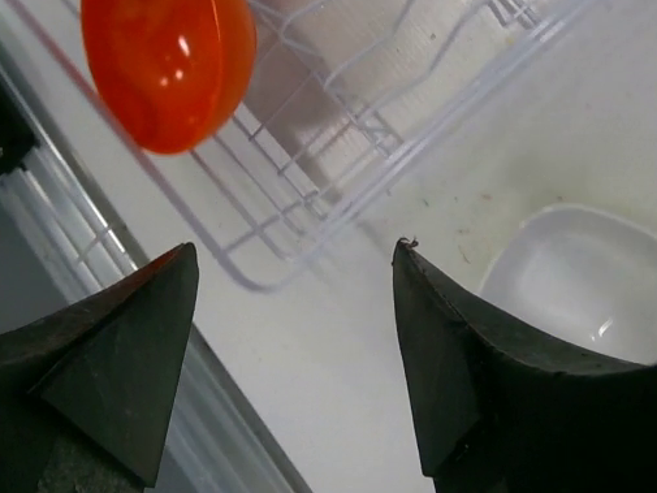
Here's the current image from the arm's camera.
To turn away from the orange bowl at (165, 14), should the wrist camera pan left or right?
Answer:
right
Suppose the white bowl at (582, 273) moved straight down the image without any sideways drift. Would it end up in the left half of the frame?
Answer:
no
